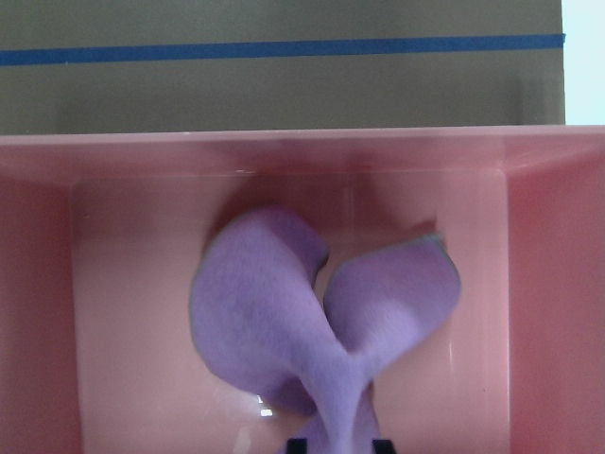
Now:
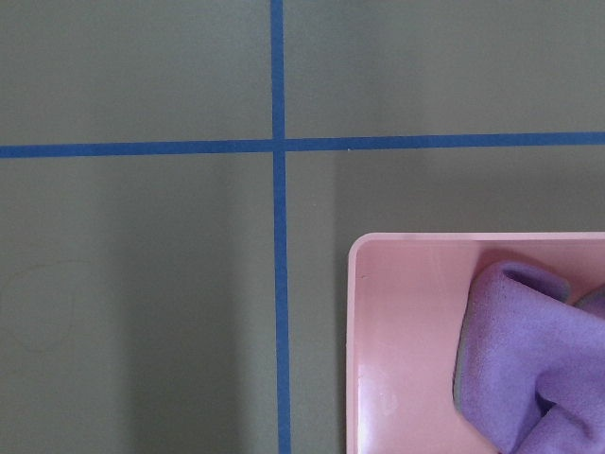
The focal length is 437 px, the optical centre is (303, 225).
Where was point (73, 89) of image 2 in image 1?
out of view
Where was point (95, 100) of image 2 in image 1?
out of view
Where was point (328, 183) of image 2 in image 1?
[43, 105]
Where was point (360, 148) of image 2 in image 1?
[81, 62]
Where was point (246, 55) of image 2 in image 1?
out of view
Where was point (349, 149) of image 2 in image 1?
[67, 63]
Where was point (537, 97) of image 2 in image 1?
out of view
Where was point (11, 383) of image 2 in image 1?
out of view
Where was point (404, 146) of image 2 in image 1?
[134, 57]
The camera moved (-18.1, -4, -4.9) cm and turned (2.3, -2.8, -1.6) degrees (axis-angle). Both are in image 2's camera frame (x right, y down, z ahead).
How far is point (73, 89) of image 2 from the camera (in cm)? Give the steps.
Match in image 1: out of view, so can't triangulate
Depth ≈ 35.6 cm
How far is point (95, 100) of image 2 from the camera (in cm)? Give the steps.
Match in image 1: out of view, so can't triangulate
Depth ≈ 35.6 cm
